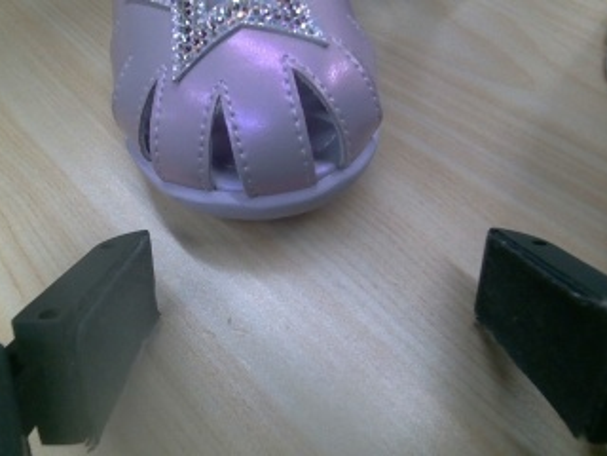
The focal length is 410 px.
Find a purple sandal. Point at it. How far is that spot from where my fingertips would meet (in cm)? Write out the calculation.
Where the fingertips would meet: pixel (312, 251), depth ≈ 11.2 cm
Purple sandal: pixel (249, 109), depth ≈ 8.7 cm
Ahead = object depth - fingertip depth = 8.7 - 11.2 = -2.5 cm
Right of the fingertips ≈ -1.5 cm
Down from the fingertips ≈ -3.1 cm
Total distance = √(ahead² + right² + down²) = √((-2.5)² + (-1.5)² + (-3.1)²) = 4.3 cm
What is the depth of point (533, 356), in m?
0.072
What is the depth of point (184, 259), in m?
0.110
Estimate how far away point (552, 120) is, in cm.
13.2
